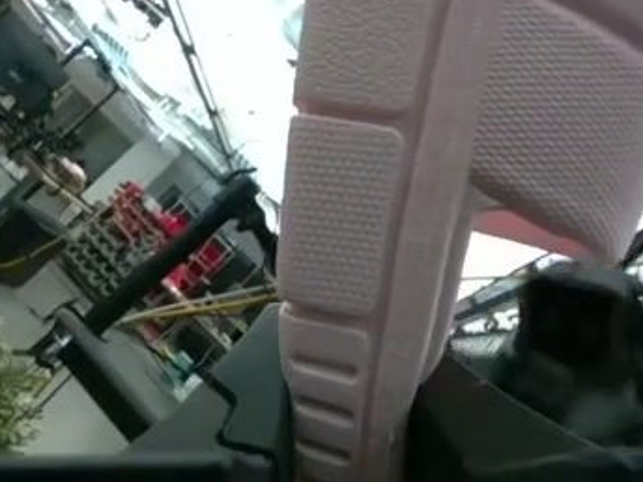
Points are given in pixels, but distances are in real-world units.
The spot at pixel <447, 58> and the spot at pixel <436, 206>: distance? 1.6 cm
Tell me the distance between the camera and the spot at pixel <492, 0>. 6.6 cm
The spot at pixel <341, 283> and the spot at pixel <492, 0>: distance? 3.6 cm
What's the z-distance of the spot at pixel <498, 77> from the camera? 7.0 cm
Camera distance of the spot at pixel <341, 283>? 7.4 cm
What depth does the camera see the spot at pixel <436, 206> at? 7.1 cm
